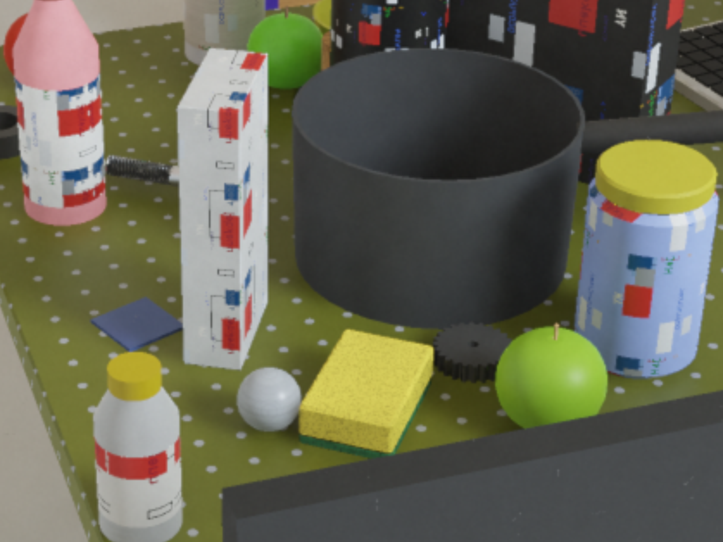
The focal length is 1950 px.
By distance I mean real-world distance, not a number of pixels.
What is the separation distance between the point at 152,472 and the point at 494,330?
300 millimetres

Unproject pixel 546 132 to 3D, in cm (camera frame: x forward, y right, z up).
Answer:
(140.9, 13.2, 9.9)

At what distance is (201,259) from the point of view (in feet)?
4.042

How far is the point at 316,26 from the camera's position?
1.609 metres

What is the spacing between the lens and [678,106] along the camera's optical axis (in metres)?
1.611

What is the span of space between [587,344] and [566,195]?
15.1 centimetres

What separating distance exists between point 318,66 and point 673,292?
46.8cm

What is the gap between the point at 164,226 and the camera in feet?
4.679

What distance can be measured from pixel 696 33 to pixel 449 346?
533 millimetres

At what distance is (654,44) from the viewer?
1427 mm

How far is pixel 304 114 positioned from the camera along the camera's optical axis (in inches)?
54.19

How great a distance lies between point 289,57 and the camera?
158.4 cm

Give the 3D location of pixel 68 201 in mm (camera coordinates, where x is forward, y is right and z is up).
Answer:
(1414, -214, 51)

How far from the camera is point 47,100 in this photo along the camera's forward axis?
1371 mm

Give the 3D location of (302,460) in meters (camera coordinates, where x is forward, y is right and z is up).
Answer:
(1.193, -0.036, -0.116)

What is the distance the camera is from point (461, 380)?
1.269m
